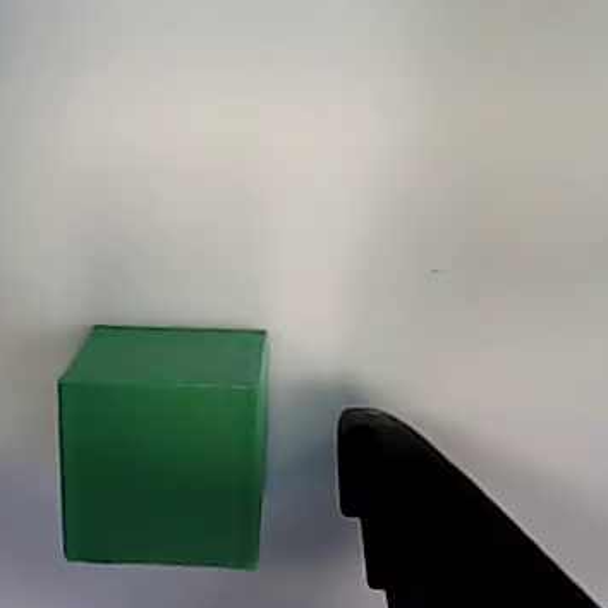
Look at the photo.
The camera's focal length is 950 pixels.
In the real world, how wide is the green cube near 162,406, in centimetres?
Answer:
2.1 centimetres
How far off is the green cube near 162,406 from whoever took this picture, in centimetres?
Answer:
9.3 centimetres
